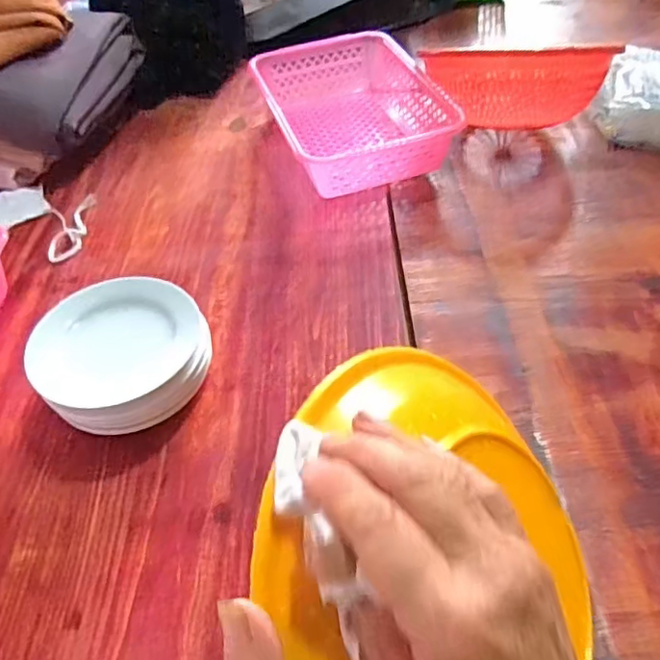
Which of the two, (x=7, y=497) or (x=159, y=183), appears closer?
(x=7, y=497)

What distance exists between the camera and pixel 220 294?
648mm

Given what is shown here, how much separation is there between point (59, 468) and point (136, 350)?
0.397 feet

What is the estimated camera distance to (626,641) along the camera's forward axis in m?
0.403

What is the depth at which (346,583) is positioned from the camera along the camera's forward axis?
0.670 feet

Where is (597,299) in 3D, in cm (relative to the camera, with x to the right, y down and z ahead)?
(28.8, -3.3, 63.9)

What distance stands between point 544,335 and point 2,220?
65.6cm

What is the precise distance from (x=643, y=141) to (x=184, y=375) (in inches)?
26.85

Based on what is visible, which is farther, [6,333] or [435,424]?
[6,333]

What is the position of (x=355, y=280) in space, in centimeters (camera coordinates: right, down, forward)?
(2.8, -5.5, 65.6)

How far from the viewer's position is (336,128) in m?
0.864

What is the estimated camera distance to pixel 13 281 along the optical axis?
674 mm

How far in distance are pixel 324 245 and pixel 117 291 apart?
253 millimetres

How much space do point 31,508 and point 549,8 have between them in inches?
48.67

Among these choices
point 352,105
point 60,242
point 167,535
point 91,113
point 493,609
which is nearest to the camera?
point 493,609

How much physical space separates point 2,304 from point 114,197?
0.219 meters

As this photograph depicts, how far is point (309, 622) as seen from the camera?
8.94 inches

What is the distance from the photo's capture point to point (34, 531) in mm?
474

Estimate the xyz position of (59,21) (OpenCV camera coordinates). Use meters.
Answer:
(-0.357, -0.407, 0.784)

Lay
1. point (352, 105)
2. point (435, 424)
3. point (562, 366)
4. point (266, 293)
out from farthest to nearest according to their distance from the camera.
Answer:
1. point (352, 105)
2. point (266, 293)
3. point (562, 366)
4. point (435, 424)

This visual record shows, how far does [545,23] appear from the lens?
3.870 feet

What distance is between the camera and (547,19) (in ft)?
3.855

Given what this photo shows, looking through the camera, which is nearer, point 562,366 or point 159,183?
point 562,366
